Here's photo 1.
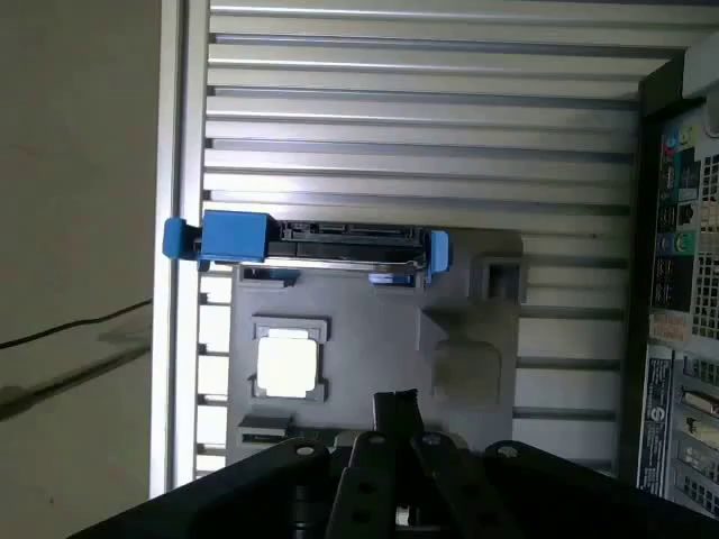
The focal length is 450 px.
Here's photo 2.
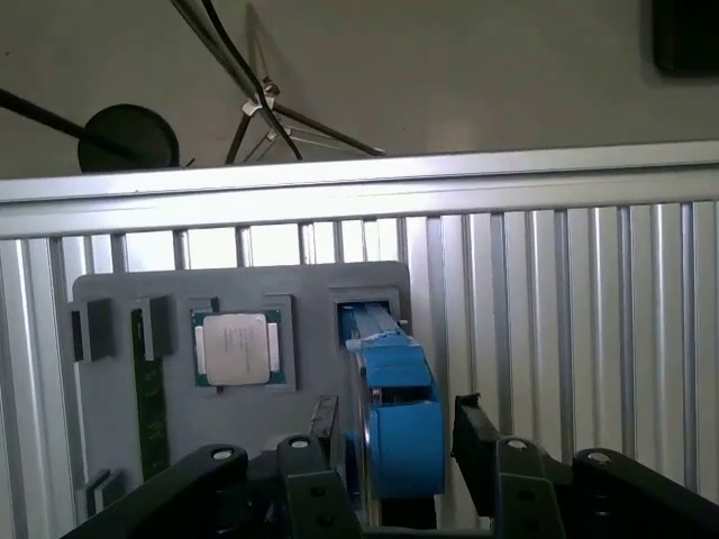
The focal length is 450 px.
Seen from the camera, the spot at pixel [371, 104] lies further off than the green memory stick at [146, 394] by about 0.792 meters.
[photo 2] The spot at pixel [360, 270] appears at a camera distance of 0.272 meters.
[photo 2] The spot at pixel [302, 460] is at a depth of 0.102 meters.
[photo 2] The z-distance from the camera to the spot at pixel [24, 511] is 0.278 meters.
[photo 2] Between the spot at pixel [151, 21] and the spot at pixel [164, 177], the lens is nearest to the spot at pixel [164, 177].
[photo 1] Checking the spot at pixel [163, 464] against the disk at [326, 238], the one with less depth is the disk at [326, 238].
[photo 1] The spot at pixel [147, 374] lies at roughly 1.133 meters from the camera.
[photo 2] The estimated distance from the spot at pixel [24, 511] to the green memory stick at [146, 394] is 0.120 meters.
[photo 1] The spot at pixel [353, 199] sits 0.340 meters from the camera.
